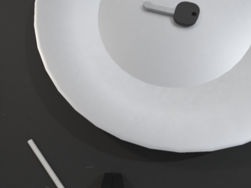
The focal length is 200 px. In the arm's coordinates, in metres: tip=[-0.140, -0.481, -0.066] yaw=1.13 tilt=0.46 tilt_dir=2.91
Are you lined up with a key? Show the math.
Key: pixel (177, 12)
Going straight down, the gripper lands at: (113, 175)
Offset right in the picture ≈ 0.050 m
Offset up in the picture ≈ 0.132 m
Picture right, in the arm's axes = (cos(yaw), sin(yaw)) = (cos(1.13), sin(1.13)) = (0.427, 0.904)
Picture up, in the arm's axes = (-sin(yaw), cos(yaw)) = (-0.904, 0.427)
Move = offset right × picture right + offset up × picture up = 0.050 × (0.427, 0.904) + 0.132 × (-0.904, 0.427) = (-0.098, 0.102) m
Target = tip + move = (-0.140, -0.481) + (-0.098, 0.102) = (-0.238, -0.379) m
Length of the move = √((-0.098)² + 0.102²) = 0.141 m
Lined up (within 0.02 m)? 0.141 ≥ 0.02, so no
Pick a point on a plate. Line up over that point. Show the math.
Plate: pixel (157, 69)
Going straight down, the gripper lands at: (113, 175)
Offset right in the picture ≈ 0.035 m
Offset up in the picture ≈ 0.084 m
Picture right, in the arm's axes = (cos(yaw), sin(yaw)) = (cos(1.13), sin(1.13)) = (0.427, 0.904)
Picture up, in the arm's axes = (-sin(yaw), cos(yaw)) = (-0.904, 0.427)
Move = offset right × picture right + offset up × picture up = 0.035 × (0.427, 0.904) + 0.084 × (-0.904, 0.427) = (-0.061, 0.068) m
Target = tip + move = (-0.140, -0.481) + (-0.061, 0.068) = (-0.201, -0.413) m
Length of the move = √((-0.061)² + 0.068²) = 0.091 m
Already lined up (within 0.02 m)? 0.091 ≥ 0.02, so no
